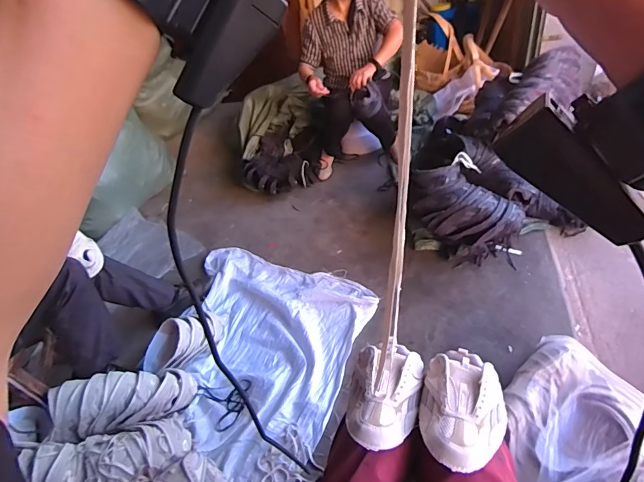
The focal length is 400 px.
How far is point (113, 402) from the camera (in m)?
1.071
